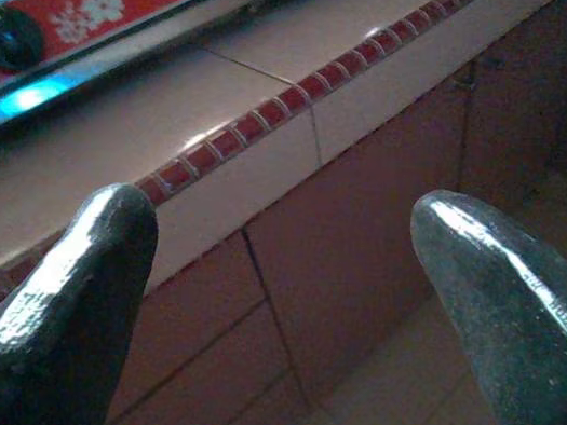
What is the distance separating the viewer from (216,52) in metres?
0.382

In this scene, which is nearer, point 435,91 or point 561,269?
point 561,269

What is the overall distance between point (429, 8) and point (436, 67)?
0.057 metres

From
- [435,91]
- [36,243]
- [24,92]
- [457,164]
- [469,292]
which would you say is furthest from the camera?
[457,164]

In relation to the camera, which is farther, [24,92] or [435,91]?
[435,91]

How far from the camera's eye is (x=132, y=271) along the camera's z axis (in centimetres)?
8.4

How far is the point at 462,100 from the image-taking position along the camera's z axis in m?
0.586

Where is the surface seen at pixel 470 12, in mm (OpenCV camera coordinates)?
(179, -192, 421)

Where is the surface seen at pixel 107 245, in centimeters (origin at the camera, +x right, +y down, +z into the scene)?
(-3.0, 0.6, 7.4)

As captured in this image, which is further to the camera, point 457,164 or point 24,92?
point 457,164

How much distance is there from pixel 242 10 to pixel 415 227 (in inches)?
13.41

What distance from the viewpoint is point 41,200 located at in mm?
276

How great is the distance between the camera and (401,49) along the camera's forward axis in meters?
0.366

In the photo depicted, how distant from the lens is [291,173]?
337 millimetres

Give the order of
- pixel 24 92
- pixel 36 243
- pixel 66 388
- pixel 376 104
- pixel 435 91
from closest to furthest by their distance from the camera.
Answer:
1. pixel 66 388
2. pixel 36 243
3. pixel 24 92
4. pixel 376 104
5. pixel 435 91

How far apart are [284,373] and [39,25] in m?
0.500

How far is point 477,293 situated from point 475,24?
0.443m

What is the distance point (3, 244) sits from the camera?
0.829 ft

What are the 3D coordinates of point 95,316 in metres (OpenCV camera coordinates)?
(-0.029, 0.016, 0.067)

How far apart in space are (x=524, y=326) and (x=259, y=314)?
431 millimetres

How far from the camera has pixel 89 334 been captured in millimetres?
66

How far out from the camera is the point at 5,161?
1.030 ft

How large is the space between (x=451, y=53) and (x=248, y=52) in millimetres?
204
